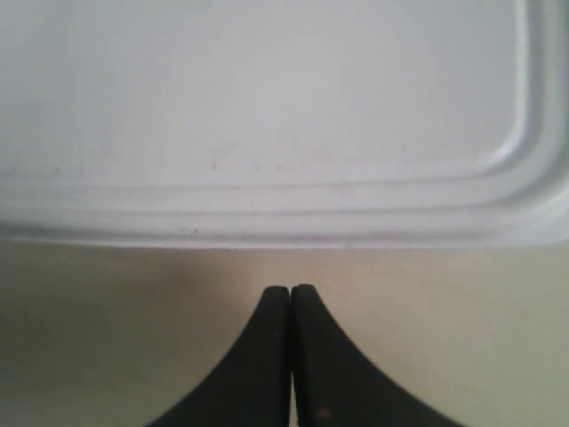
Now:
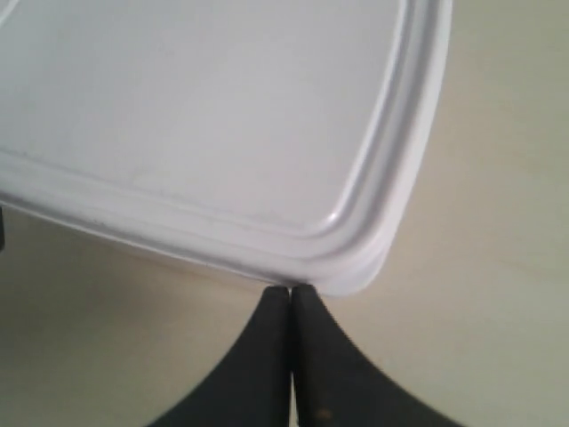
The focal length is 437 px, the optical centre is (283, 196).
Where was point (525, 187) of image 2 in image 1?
out of view
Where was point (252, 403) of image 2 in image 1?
on the gripper
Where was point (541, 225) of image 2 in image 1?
out of view
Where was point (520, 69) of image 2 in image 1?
out of view
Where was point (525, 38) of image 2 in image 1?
out of view
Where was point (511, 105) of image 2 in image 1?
out of view
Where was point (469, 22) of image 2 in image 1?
out of view
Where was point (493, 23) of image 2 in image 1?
out of view
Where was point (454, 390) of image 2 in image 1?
out of view
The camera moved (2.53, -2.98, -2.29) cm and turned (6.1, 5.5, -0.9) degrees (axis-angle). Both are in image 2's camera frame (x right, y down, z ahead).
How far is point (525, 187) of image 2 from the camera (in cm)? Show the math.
In image 1: out of view, so can't triangulate
Estimated depth ≈ 18.4 cm
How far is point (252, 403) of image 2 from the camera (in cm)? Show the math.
In image 1: it moves with the camera, so can't triangulate
Estimated depth ≈ 6.6 cm
